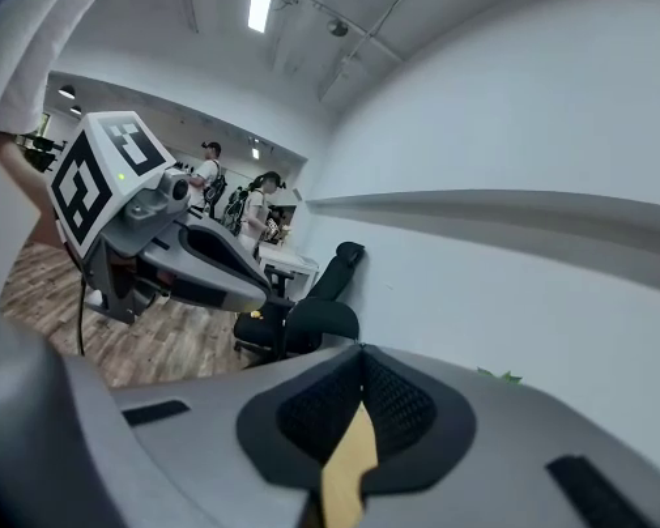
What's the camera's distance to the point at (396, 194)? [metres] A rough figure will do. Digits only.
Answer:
1.00
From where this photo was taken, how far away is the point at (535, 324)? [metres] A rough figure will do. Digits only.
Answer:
0.40
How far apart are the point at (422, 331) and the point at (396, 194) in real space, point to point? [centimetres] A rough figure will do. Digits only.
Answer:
72
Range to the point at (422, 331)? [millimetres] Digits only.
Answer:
803
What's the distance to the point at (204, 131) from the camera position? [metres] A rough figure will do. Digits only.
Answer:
4.51
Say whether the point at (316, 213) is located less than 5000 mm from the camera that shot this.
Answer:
yep
